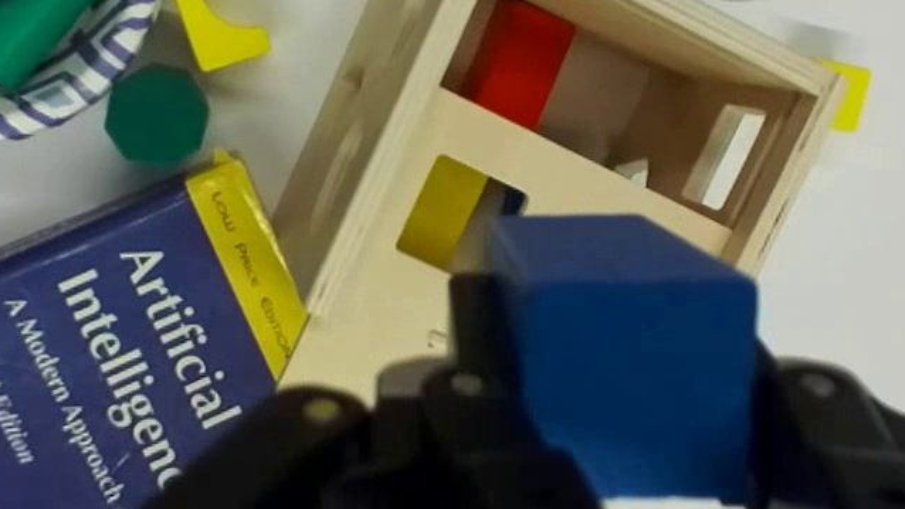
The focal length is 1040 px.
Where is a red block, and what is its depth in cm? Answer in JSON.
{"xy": [526, 40], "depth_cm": 40.9}
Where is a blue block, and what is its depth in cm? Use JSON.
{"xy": [627, 306], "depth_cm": 13.4}
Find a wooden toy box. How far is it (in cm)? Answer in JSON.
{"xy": [709, 94], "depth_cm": 40.2}
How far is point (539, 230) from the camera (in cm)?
16.8
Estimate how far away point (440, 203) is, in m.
0.353
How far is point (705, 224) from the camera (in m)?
0.351
